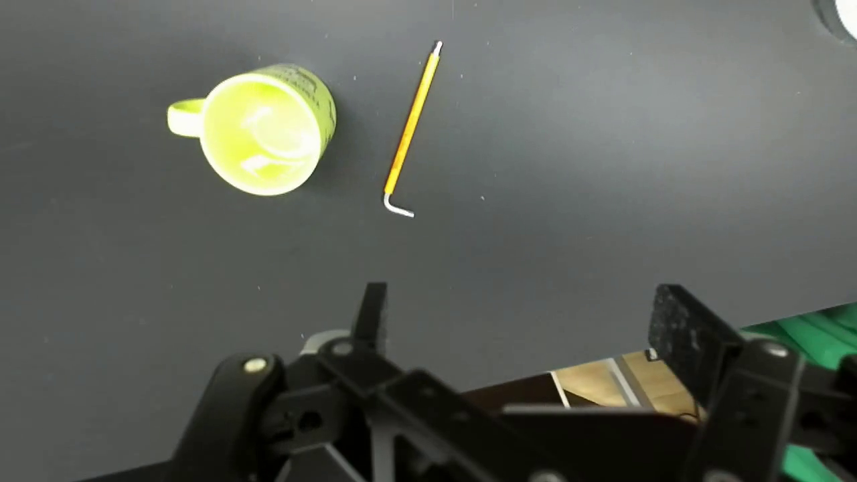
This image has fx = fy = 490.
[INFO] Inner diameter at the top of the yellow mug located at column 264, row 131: 8 cm
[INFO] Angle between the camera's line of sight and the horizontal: 64 deg
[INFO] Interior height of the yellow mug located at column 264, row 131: 9 cm
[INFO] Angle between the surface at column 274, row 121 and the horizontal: 4 deg
